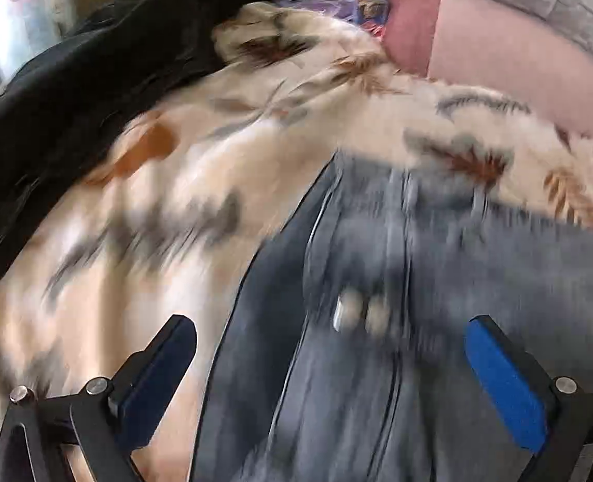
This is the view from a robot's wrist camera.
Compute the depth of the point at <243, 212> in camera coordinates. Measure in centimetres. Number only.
25
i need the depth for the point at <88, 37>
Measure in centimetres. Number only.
25
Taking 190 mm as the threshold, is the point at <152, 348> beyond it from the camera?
no
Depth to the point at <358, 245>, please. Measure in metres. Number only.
0.20
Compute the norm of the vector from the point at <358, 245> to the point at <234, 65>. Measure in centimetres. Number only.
37
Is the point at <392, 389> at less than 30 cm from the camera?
yes
